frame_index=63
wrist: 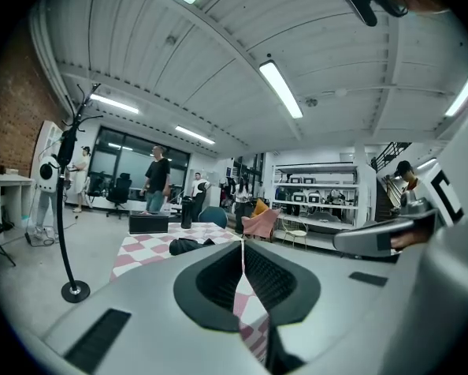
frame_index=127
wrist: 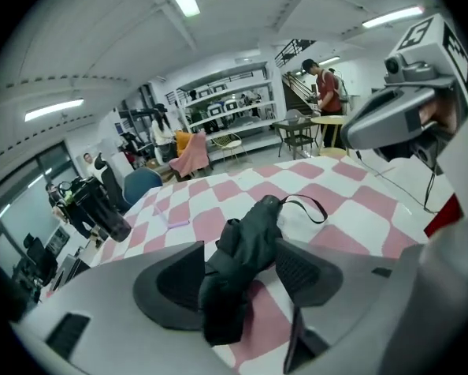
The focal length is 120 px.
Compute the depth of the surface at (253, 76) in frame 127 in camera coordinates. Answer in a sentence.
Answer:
From where the picture was taken, the surface at (253, 76) in frame 127 is about 3.35 meters away.
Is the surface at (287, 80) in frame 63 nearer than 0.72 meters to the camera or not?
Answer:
no
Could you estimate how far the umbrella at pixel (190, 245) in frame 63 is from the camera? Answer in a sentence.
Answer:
From where the picture was taken, the umbrella at pixel (190, 245) in frame 63 is about 0.41 meters away.
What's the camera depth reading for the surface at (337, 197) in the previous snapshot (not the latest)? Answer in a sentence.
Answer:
As far as I can tell, the surface at (337, 197) in the previous snapshot (not the latest) is 2.09 meters from the camera.
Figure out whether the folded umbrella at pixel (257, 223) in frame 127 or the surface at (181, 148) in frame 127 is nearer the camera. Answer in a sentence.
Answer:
Depth-wise, of the surface at (181, 148) in frame 127 and the folded umbrella at pixel (257, 223) in frame 127, the nearer is the folded umbrella at pixel (257, 223) in frame 127.
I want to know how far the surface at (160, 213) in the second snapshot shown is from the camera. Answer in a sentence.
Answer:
The surface at (160, 213) in the second snapshot shown lies at roughly 0.32 meters from the camera.
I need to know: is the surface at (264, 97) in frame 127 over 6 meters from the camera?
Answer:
no
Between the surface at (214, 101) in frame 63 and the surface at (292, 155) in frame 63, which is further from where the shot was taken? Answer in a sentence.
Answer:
Between the surface at (292, 155) in frame 63 and the surface at (214, 101) in frame 63, the more distant from the lens is the surface at (292, 155) in frame 63.
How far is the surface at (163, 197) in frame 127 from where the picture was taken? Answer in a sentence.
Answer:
The picture puts the surface at (163, 197) in frame 127 at a depth of 0.40 meters.
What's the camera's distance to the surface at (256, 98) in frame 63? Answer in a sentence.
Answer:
The surface at (256, 98) in frame 63 is at a depth of 1.89 meters.
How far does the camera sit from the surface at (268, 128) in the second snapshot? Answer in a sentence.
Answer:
The surface at (268, 128) in the second snapshot is at a depth of 2.90 meters.
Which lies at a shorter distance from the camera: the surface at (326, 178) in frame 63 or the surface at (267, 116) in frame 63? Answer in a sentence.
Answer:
In the comparison between the surface at (326, 178) in frame 63 and the surface at (267, 116) in frame 63, the closer to the camera is the surface at (267, 116) in frame 63.
